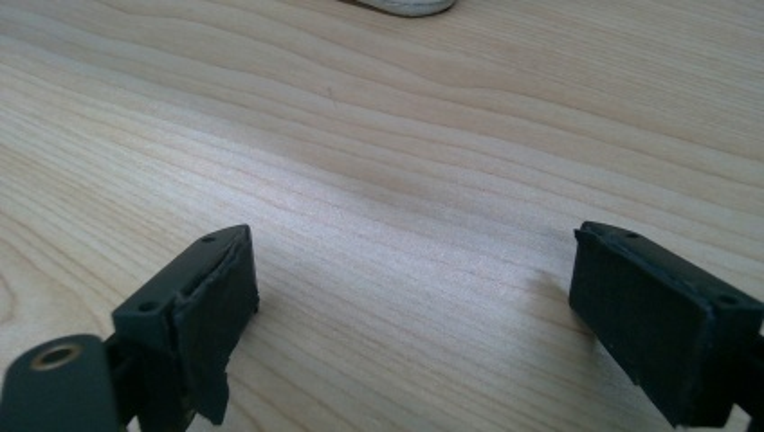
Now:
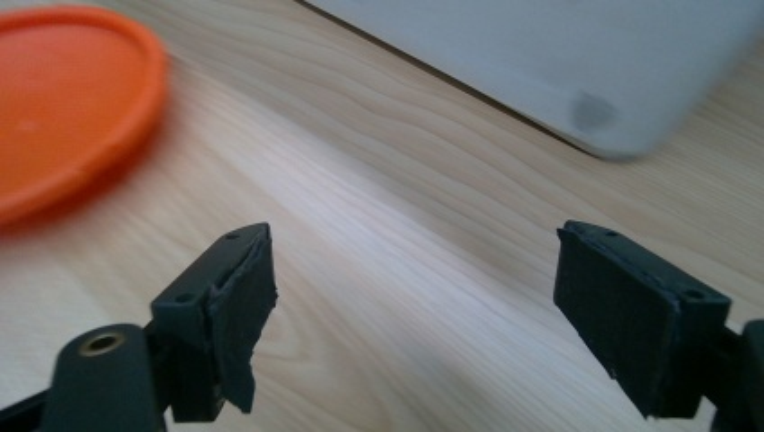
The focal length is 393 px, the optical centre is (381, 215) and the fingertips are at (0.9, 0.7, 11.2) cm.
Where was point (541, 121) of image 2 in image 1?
out of view
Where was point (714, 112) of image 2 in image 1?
out of view
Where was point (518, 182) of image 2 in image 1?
[310, 59]
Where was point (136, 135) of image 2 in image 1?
out of view
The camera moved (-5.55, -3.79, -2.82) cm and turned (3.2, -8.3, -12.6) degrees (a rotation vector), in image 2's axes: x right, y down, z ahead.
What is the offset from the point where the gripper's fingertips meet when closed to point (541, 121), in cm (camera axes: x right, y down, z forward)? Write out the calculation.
Match in image 1: out of view, so can't triangulate
Depth ~ 19.0 cm
Right of the camera = (x - centre x) * depth / focal length = (541 - 381) * 19.0 / 393 = 7.7 cm
Down from the camera = (y - centre y) * depth / focal length = (121 - 215) * 19.0 / 393 = -4.5 cm
Offset = (right, down, depth) - fingertips = (7.7, -4.5, 19.0) - (0.9, 0.7, 11.2) = (6.8, -5.2, 7.8) cm
If I closed now, would that point be between the fingertips? no
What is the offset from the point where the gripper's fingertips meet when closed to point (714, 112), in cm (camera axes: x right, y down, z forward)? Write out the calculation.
Match in image 1: out of view, so can't triangulate
Depth ~ 20.2 cm
Right of the camera ~ 17.3 cm
Down from the camera ~ -5.4 cm
Offset = (right, down, depth) - fingertips = (17.3, -5.4, 20.2) - (0.9, 0.7, 11.2) = (16.4, -6.1, 9.0) cm
If I closed now, would that point be between the fingertips? no
